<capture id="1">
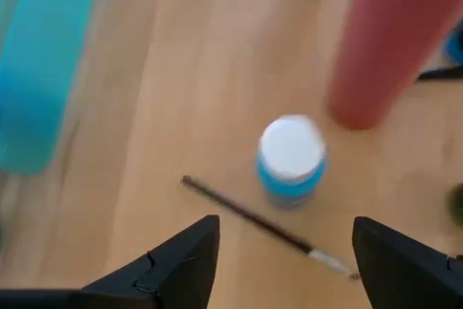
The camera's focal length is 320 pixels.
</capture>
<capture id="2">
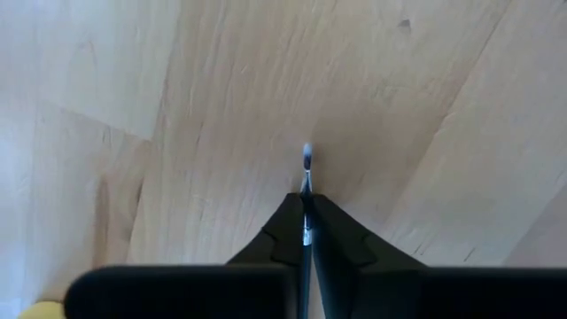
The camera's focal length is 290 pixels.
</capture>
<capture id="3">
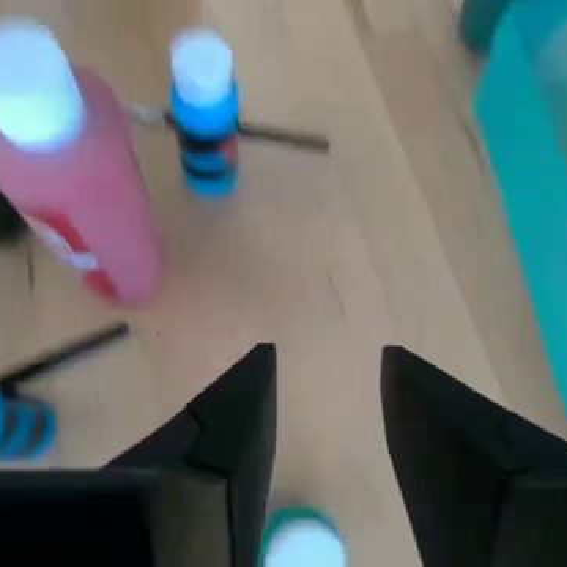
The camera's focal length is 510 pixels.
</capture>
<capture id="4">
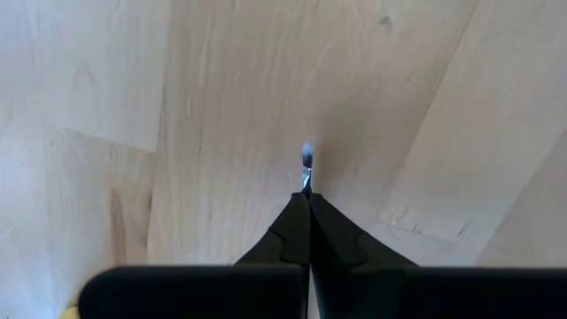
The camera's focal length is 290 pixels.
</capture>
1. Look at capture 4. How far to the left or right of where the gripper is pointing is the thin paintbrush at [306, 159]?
Left: 1 millimetre.
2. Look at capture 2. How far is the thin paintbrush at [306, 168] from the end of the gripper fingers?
17 millimetres.
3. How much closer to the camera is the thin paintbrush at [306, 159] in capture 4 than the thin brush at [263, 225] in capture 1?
113 millimetres.
